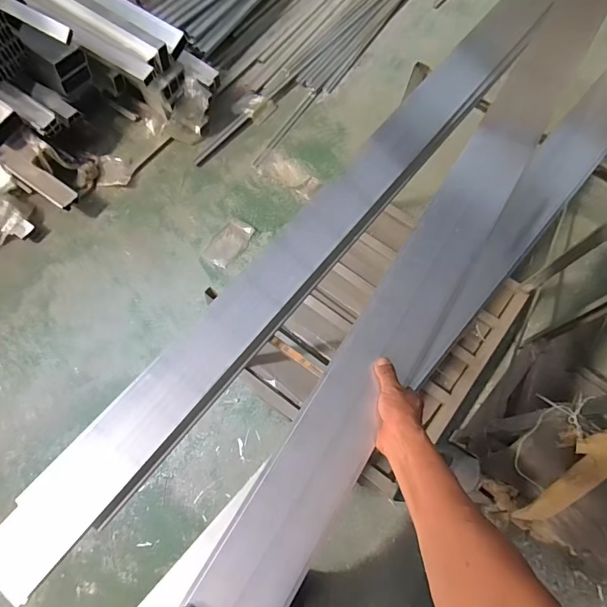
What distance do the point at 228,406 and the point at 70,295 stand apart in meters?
0.713

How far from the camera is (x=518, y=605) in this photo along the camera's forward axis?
0.326 meters

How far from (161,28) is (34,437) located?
1.548m

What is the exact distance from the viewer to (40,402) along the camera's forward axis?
1.331 meters

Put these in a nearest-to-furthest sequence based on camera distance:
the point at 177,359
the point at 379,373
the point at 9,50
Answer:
the point at 379,373, the point at 177,359, the point at 9,50

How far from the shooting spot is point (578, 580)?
4.119 feet

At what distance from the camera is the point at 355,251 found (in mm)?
1513

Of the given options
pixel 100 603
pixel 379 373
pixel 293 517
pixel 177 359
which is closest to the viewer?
pixel 293 517

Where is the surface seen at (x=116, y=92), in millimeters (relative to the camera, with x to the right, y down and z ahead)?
(-764, -845, 1714)

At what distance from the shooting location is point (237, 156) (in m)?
1.749

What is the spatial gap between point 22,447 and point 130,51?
4.693 feet

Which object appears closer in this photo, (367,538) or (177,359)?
(177,359)

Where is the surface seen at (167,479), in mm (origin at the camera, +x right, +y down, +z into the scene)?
(-457, 591, 1302)

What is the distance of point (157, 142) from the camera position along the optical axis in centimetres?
174.7

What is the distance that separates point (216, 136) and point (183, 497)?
1423mm

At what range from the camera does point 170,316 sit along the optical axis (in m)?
1.487

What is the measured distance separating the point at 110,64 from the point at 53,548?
160.5 centimetres

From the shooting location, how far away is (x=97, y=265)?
5.039ft

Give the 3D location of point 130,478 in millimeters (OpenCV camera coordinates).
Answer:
(-310, 313, 695)

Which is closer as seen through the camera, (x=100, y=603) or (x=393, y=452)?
(x=393, y=452)

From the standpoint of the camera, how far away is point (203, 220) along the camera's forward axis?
1.654 m

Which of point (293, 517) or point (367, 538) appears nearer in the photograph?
point (293, 517)

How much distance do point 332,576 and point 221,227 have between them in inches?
50.91
